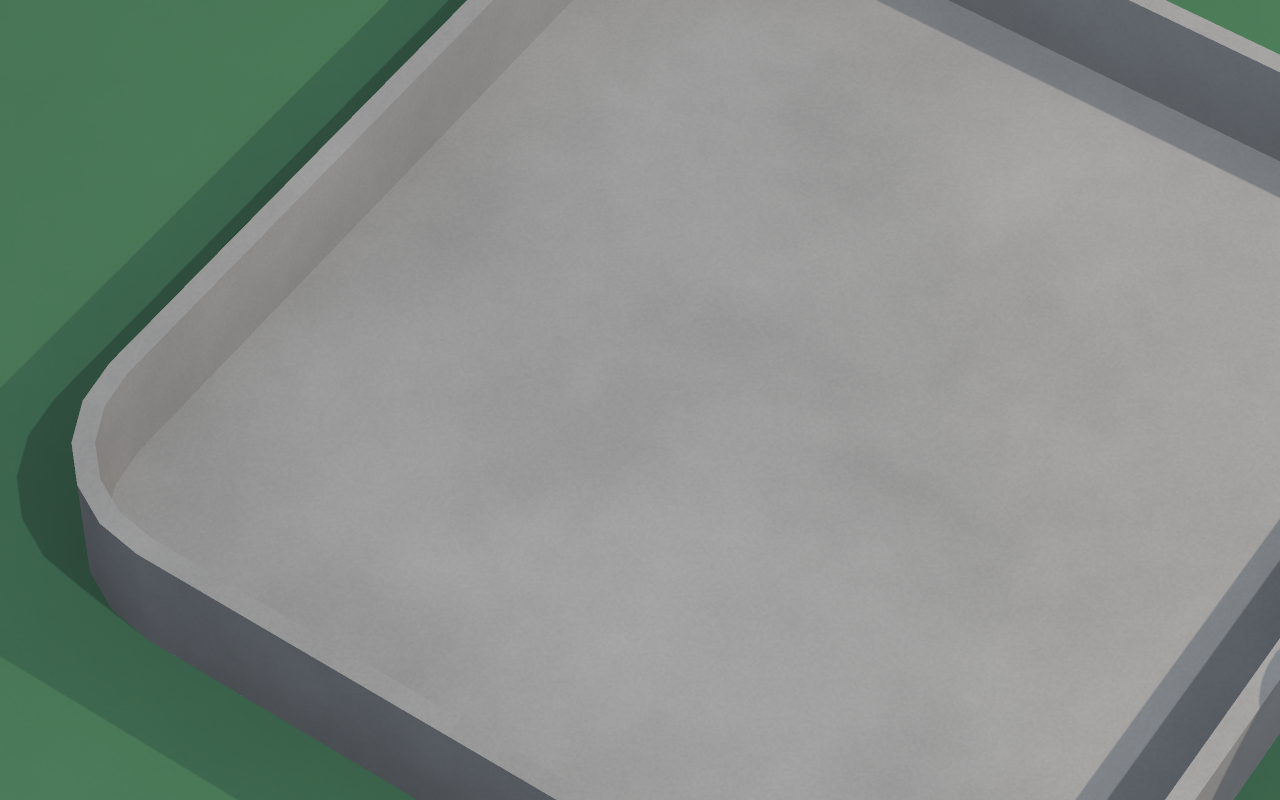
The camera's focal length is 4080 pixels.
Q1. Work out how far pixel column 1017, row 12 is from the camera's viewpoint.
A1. 93.7 centimeters.

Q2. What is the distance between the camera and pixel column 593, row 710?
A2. 82.3 centimeters.

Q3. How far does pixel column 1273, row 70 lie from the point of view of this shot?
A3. 90.1 centimeters.

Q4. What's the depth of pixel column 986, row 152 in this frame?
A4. 91.9 centimeters.

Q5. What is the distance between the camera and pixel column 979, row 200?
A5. 91.0 centimeters.

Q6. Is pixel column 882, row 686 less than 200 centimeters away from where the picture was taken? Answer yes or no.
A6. Yes.

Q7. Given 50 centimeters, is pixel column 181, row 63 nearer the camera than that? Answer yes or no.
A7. No.

